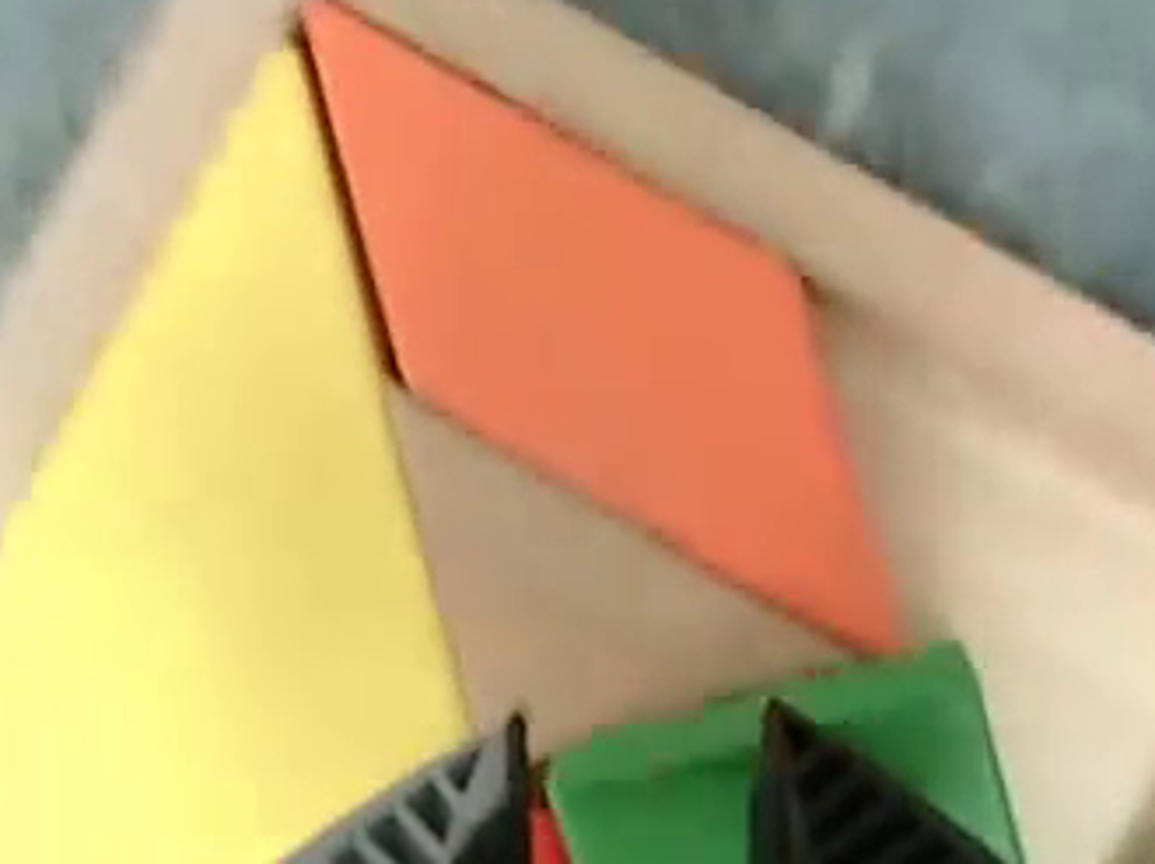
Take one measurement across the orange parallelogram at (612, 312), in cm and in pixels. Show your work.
Physical span: about 2.6 cm
Edge pixels: (524, 460), (681, 199)
Apparent span = sqrt((681 - 524)^2 + (460 - 199)^2) = 305 px
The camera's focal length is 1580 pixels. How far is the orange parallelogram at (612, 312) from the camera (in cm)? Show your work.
Depth = focal length * physical span / apparent span = 1580 * 2.6 / 305 = 13.5 cm
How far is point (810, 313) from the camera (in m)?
0.136
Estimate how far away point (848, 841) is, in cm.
11.0
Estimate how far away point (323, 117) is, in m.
0.140
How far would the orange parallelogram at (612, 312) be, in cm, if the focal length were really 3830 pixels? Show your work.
Depth = focal length * physical span / apparent span = 3830 * 2.6 / 305 = 32.6 cm
